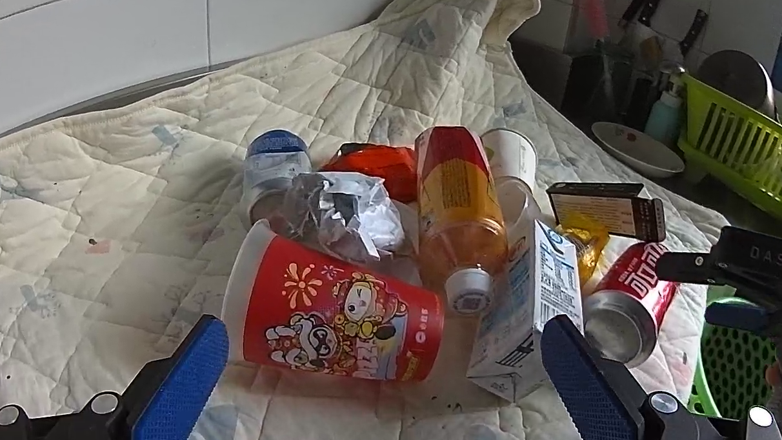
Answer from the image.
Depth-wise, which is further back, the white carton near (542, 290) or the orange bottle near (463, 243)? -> the orange bottle
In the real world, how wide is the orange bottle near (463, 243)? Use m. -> 0.059 m
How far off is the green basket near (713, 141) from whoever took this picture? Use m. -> 0.503 m
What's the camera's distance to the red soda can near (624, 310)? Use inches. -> 8.7 in
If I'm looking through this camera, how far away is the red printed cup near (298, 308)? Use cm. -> 19.4 cm
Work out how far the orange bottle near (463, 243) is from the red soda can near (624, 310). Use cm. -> 12.1 cm
